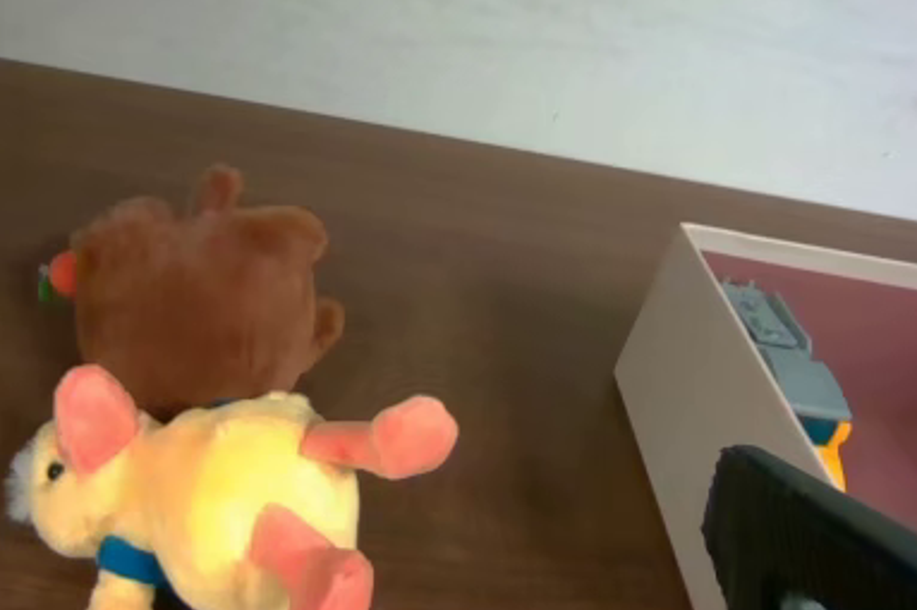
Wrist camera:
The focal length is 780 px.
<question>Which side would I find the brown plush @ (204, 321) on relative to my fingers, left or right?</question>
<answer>left</answer>
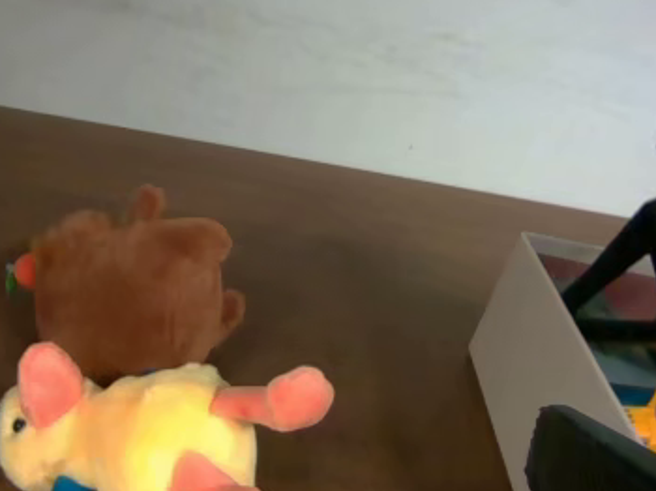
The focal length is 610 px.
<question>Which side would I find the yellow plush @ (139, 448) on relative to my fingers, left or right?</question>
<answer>left</answer>
